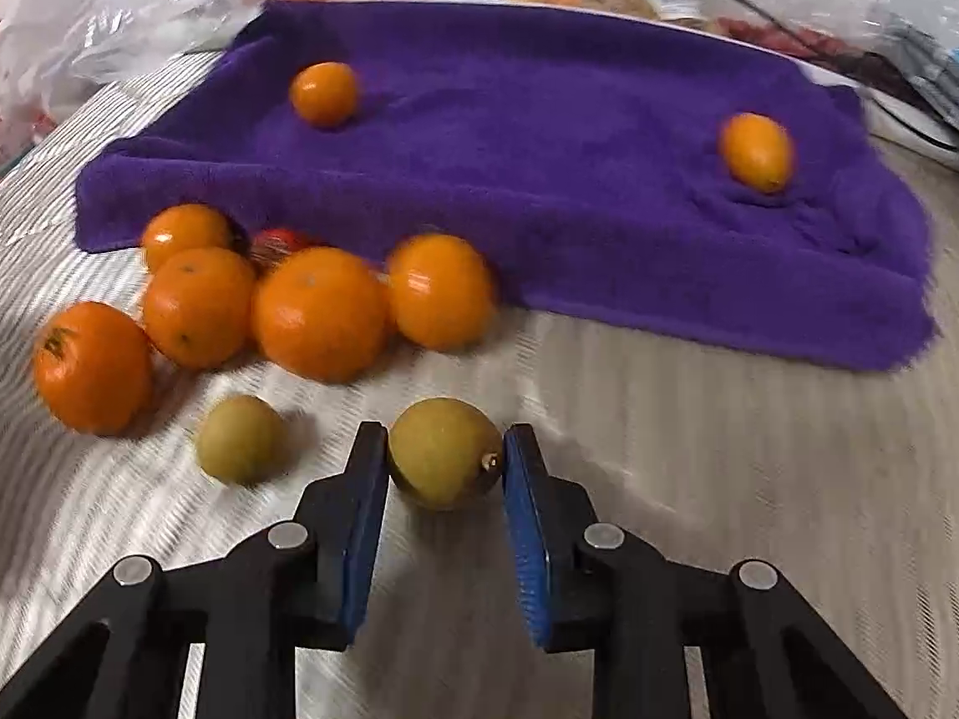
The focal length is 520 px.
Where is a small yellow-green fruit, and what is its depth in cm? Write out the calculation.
Location: (442, 443)
Edges: (445, 398), (445, 508)
Apparent span = 508 − 398 = 110 px
True span ≈ 2.4 cm
Distance from the camera = focal length × true span ÷ apparent span = 520 × 2.4 ÷ 110 = 11.3 cm
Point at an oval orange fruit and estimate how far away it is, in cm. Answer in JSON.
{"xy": [321, 311], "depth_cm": 13.7}
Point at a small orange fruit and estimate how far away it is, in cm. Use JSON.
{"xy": [195, 303], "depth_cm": 14.1}
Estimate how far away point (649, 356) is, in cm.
15.3
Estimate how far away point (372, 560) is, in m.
0.083
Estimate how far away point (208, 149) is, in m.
0.221
